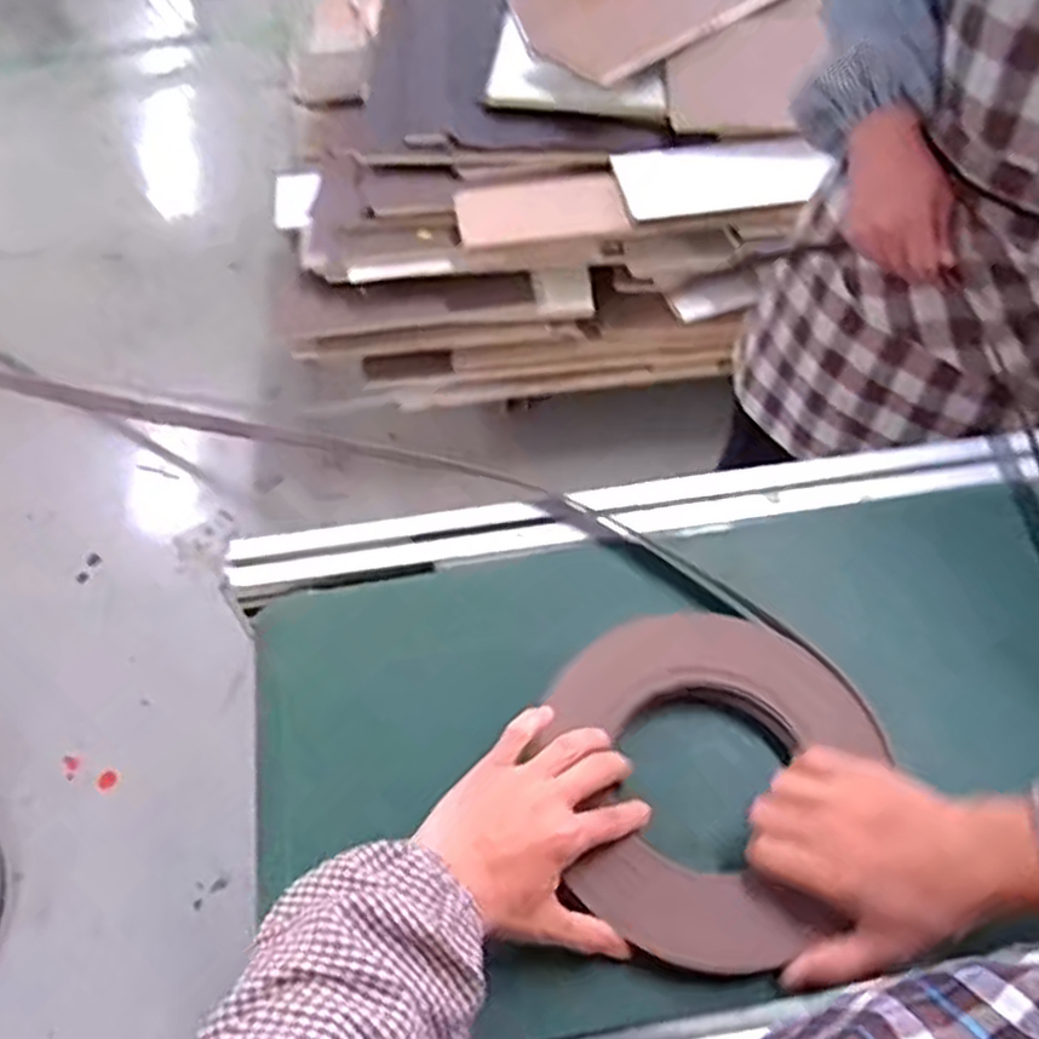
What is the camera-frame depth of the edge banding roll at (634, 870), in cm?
53.9
